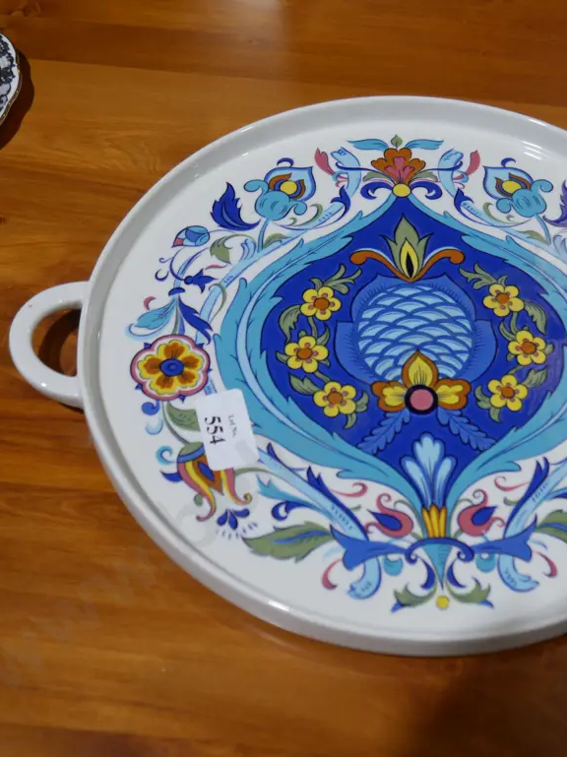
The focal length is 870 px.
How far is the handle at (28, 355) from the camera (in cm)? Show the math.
Opposite edges: (75, 281), (70, 406)
Actual size ≈ 5.8 cm
Size in pixels = √((75 - 70)² + (406 - 281)²) = 125 px
Distance from the camera = focal length × actual size / size in pixels = 870 × 5.8 / 125 = 40.4 cm
